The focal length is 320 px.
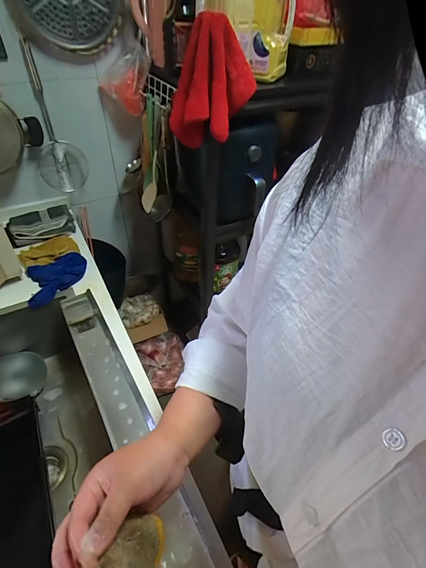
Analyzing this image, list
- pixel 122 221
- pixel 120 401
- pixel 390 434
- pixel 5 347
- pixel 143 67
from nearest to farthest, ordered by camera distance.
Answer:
1. pixel 390 434
2. pixel 120 401
3. pixel 5 347
4. pixel 143 67
5. pixel 122 221

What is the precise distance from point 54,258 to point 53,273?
65mm

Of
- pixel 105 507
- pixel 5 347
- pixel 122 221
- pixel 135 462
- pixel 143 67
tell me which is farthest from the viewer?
pixel 122 221

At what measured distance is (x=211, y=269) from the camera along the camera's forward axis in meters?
1.164

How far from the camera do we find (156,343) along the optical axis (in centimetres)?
157.7

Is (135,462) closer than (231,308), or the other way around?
(135,462)

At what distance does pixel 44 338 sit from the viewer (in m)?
0.918

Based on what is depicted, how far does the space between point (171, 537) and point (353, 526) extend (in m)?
0.425

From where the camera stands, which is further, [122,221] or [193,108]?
[122,221]

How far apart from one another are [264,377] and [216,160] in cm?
76.5

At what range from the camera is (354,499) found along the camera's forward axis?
0.186 metres

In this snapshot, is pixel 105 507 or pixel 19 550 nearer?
pixel 105 507

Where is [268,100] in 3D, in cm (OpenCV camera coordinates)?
(16.0, -52.6, 90.8)

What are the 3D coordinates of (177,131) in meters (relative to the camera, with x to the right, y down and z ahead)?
(-0.094, -0.408, 0.846)

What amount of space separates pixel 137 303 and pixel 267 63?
3.662 feet

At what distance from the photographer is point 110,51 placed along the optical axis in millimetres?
1211

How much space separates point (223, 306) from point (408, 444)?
1.018 feet

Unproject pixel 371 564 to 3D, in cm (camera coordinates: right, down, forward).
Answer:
(8.7, 15.5, 17.6)

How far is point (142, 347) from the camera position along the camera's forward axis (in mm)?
1547

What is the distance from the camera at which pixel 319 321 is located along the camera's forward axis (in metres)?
0.234

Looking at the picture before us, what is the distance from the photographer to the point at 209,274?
3.866ft

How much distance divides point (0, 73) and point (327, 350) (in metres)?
1.090

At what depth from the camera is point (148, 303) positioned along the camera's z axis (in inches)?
62.15
